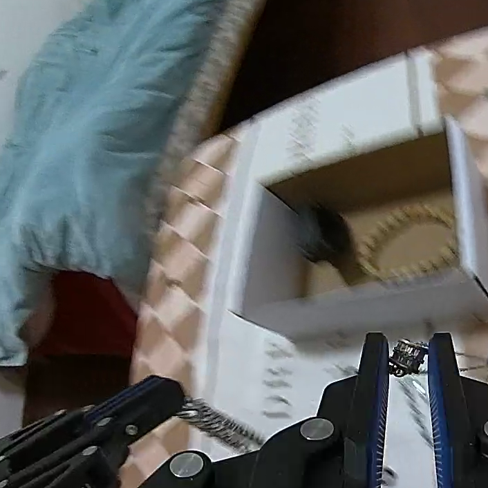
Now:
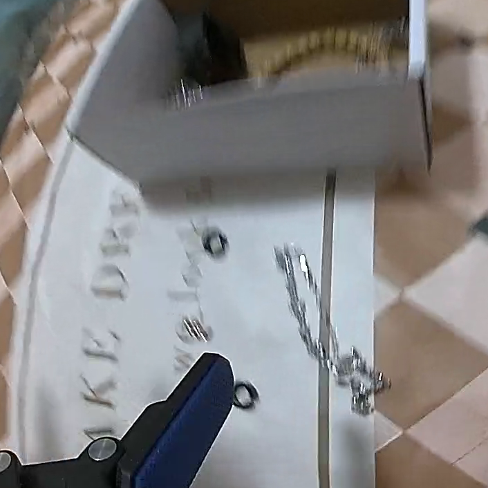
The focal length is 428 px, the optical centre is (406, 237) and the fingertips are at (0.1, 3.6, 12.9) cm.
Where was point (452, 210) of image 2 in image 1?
out of view
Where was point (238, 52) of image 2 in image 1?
[344, 228]
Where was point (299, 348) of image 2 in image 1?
[420, 442]
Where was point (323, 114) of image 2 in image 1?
[418, 298]
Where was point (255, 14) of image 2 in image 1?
[348, 194]
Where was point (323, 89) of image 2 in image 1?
[414, 289]
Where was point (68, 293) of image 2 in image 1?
[242, 415]
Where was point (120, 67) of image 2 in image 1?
[260, 256]
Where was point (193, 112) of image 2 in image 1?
[327, 306]
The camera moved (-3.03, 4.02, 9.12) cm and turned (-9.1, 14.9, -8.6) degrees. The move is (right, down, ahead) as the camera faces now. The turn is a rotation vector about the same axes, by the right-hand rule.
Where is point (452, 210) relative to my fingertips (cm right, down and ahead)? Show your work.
Same point in image 1: out of view, so can't triangulate
Depth: about 19.7 cm
Right of the camera = (x - centre x) * depth / focal length = (452 - 406) * 19.7 / 428 = 2.1 cm
Down from the camera = (y - centre y) * depth / focal length = (210 - 237) * 19.7 / 428 = -1.2 cm
From the fingertips = (right, down, depth) - fingertips = (2.1, -1.2, 19.7) - (0.1, 3.6, 12.9) = (2.0, -4.8, 6.8) cm
Between the fingers? no
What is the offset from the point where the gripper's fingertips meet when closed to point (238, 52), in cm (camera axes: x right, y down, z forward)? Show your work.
Same point in image 1: (344, 228)
Lens distortion: too large to triangulate
Depth: about 24.0 cm
Right of the camera: about -10.7 cm
Down from the camera: about -11.8 cm
From the fingertips = (right, down, depth) - fingertips = (-10.7, -11.8, 24.0) - (0.1, 3.6, 12.9) = (-10.8, -15.4, 11.1) cm
Between the fingers? no
